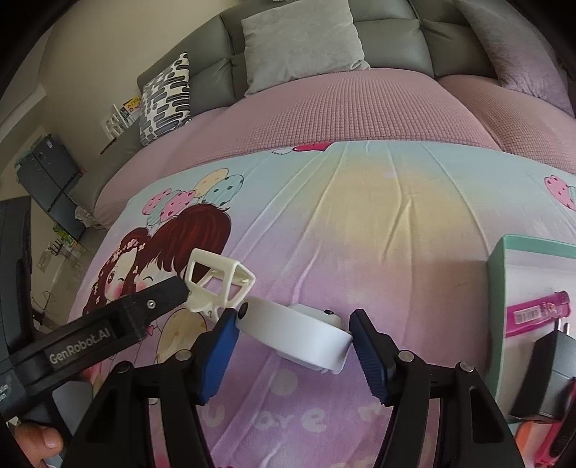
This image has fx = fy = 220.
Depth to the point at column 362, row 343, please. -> 9.3 cm
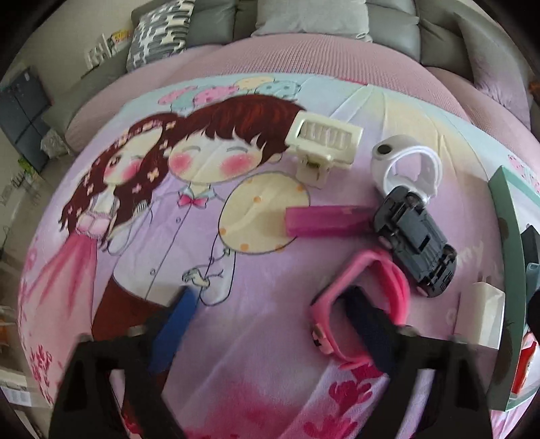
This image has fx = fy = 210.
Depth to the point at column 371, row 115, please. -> 17.6 cm
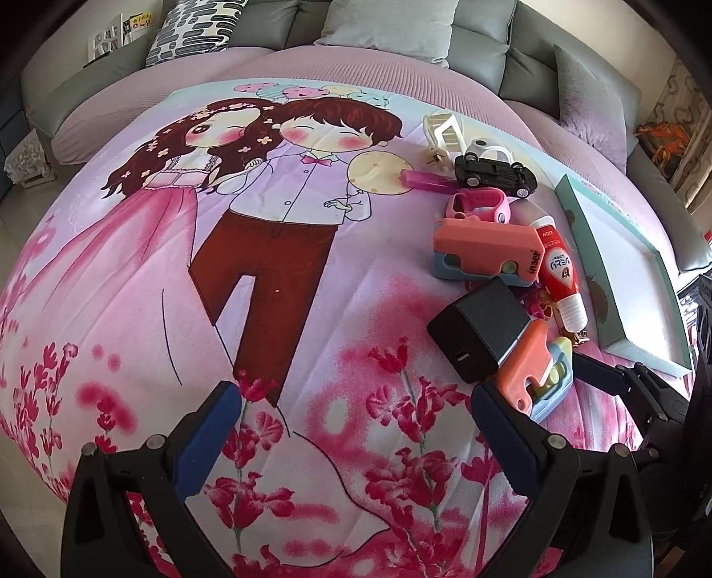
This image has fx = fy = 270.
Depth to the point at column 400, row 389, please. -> 13.3 cm
